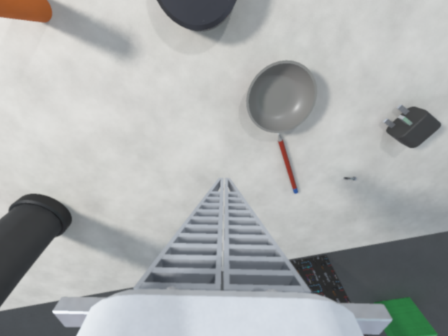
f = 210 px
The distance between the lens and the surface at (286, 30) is 24.0 centimetres.
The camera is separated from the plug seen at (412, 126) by 27.1 centimetres.
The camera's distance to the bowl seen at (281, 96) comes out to 27.4 centimetres.
